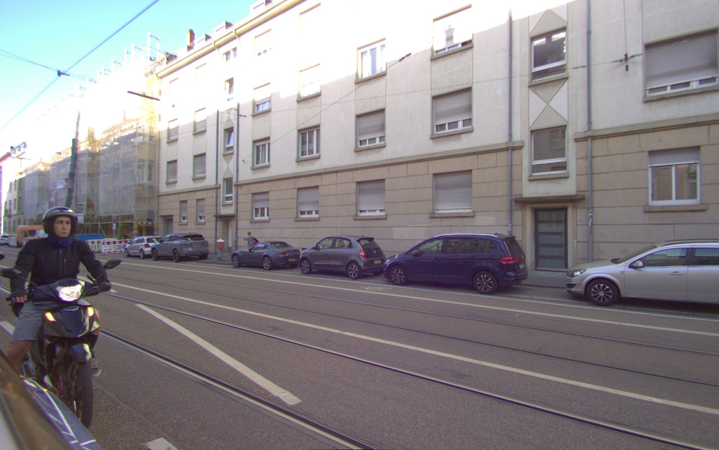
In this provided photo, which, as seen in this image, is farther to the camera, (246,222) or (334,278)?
(246,222)

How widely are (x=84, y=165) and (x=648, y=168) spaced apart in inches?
1748

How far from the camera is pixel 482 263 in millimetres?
10268

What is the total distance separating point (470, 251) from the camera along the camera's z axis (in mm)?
10662

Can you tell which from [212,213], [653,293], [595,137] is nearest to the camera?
[653,293]

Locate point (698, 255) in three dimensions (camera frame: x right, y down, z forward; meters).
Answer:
(7.13, 0.63, 7.73)

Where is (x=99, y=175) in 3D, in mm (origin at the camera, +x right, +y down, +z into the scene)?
(-23490, -4352, 34503)

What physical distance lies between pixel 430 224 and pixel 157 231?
24904 millimetres

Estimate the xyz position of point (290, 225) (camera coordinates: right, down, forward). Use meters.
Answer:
(-3.61, 0.09, 21.06)

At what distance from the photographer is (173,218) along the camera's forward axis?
96.8 ft

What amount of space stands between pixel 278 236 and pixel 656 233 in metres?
17.0

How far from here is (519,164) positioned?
1355 centimetres

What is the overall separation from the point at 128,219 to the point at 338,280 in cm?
2998

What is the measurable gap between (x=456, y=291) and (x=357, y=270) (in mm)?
3663

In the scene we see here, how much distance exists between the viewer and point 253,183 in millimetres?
23133

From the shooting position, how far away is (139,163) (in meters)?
31.9

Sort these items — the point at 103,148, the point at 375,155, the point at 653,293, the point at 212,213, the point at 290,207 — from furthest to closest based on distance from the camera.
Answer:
the point at 103,148 > the point at 212,213 > the point at 290,207 > the point at 375,155 > the point at 653,293

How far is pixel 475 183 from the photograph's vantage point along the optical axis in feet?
47.7

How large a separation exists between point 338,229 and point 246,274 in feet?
17.8

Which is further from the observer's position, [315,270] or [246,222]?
[246,222]

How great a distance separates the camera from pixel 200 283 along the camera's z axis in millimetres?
11589

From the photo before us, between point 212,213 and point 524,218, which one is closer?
point 524,218

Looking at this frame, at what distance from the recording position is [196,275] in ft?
46.7
